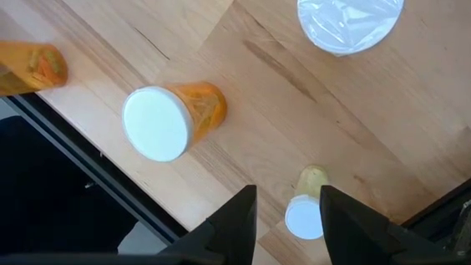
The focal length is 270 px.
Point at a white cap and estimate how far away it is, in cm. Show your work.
Location: (156, 116)
Endpoints: (157, 86), (157, 160)
Size in pixels = 160 − 86 = 74 px
Physical size ≈ 4.4 cm
Distance = focal length × physical size / size in pixels = 270 × 4.4 / 74 = 16.1 cm
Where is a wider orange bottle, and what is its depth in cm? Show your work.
Location: (34, 72)
Endpoints: (33, 43), (33, 91)
Size in pixels = 91 − 43 = 48 px
Physical size ≈ 3.8 cm
Distance = focal length × physical size / size in pixels = 270 × 3.8 / 48 = 21.4 cm
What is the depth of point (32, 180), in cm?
57.7
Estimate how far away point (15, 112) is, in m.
0.266
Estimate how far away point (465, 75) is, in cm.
16.9
